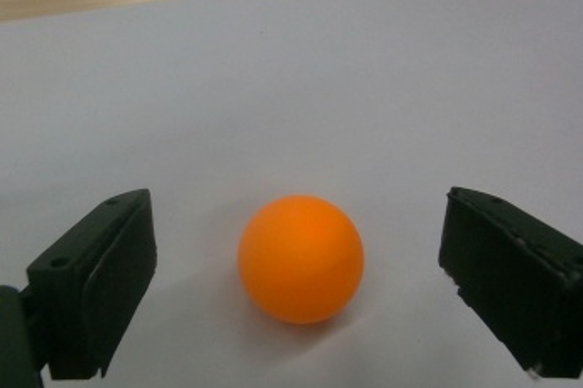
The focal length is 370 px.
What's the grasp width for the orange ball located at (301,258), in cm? 3.8 centimetres
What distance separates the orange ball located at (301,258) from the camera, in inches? 4.0 inches
